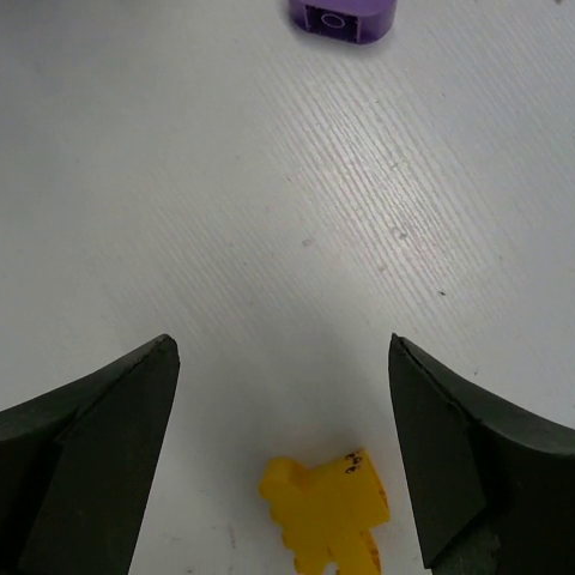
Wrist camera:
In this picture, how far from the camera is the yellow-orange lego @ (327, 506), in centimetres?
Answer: about 25.5 centimetres
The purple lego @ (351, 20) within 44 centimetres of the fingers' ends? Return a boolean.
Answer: true
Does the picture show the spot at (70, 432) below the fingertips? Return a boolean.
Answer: true
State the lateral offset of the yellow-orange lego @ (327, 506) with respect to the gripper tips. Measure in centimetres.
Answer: 2.0 centimetres right
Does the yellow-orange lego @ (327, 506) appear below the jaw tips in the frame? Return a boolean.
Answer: true
